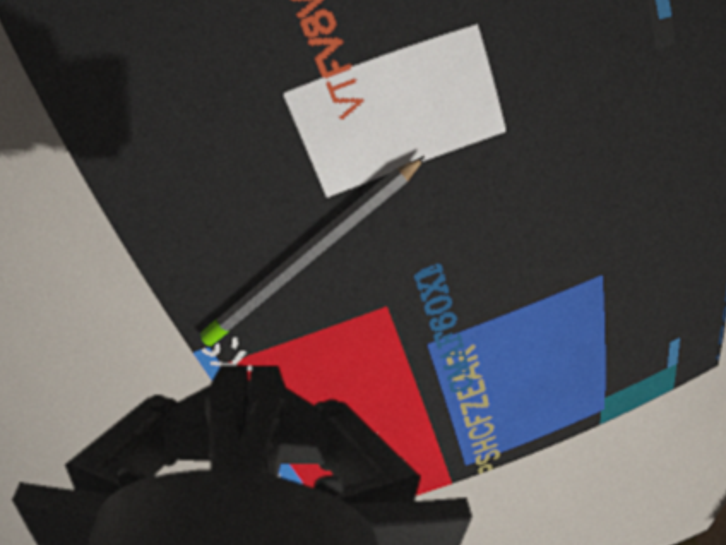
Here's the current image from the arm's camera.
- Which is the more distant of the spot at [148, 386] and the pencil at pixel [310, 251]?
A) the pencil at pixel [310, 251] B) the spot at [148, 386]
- B
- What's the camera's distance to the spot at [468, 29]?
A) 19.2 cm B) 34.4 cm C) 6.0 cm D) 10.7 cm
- A
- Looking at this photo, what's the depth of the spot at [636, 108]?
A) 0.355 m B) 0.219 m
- B
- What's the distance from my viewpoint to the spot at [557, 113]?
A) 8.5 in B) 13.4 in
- A
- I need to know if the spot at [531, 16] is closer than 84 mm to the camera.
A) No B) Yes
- A
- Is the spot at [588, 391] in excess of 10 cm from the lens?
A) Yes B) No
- A
